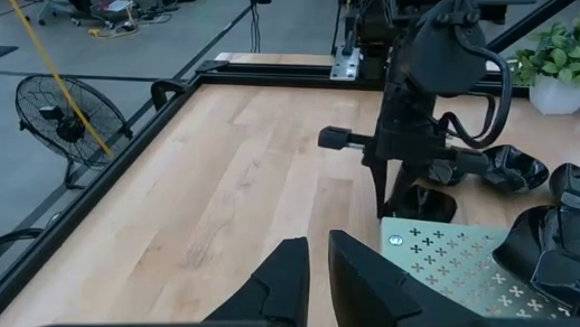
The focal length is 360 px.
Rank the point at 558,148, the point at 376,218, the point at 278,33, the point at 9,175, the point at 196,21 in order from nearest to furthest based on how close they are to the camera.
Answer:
1. the point at 376,218
2. the point at 558,148
3. the point at 9,175
4. the point at 278,33
5. the point at 196,21

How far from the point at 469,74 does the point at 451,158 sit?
10.2 cm

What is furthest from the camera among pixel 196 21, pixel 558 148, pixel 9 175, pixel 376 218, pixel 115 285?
pixel 196 21

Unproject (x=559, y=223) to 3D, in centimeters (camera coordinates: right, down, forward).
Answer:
(16.5, 3.7, 22.3)

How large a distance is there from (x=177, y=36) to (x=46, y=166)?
90.41 inches

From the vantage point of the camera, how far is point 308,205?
48.2 centimetres

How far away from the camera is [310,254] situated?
1.365 feet

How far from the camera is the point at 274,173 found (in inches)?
21.22

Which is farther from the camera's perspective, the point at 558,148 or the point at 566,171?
the point at 558,148

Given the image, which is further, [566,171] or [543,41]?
[543,41]

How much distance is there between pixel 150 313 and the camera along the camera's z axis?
362mm

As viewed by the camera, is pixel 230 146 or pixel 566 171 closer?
pixel 566 171

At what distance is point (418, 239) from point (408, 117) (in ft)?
0.501

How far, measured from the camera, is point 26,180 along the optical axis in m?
2.006

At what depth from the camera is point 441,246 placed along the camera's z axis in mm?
247

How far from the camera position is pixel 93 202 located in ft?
1.630

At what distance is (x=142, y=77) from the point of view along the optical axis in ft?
10.186

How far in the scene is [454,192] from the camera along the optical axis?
0.490 m

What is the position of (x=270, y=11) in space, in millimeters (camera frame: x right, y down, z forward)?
(-229, -1742, 4233)

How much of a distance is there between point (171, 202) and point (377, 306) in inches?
18.53

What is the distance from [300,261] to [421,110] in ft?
1.060

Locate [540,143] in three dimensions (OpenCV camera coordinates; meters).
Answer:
(0.386, -0.030, 0.568)

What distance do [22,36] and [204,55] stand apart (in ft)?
8.293
